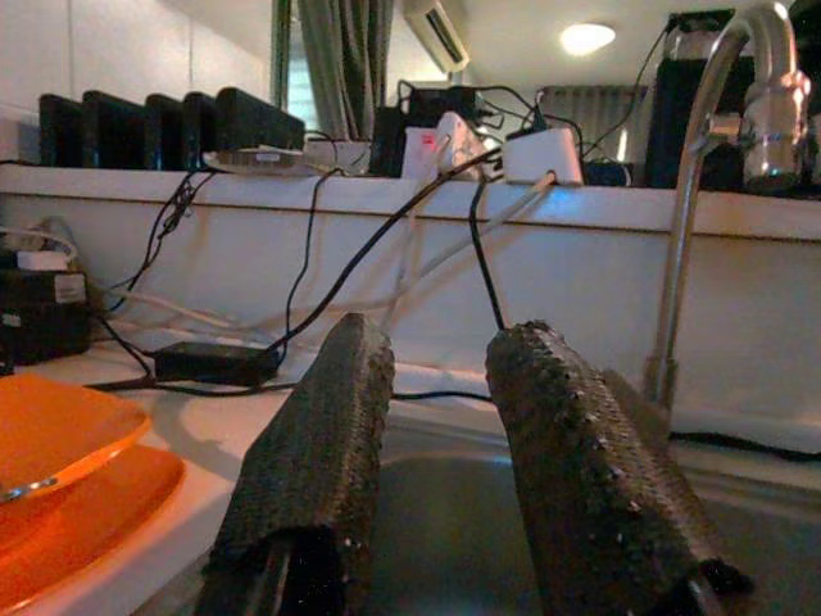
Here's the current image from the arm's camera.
The physical length of the black adapter near <203, 362> comes to roughly 5.7 inches.
In camera coordinates, the black adapter near <203, 362> has a depth of 22.8 inches.
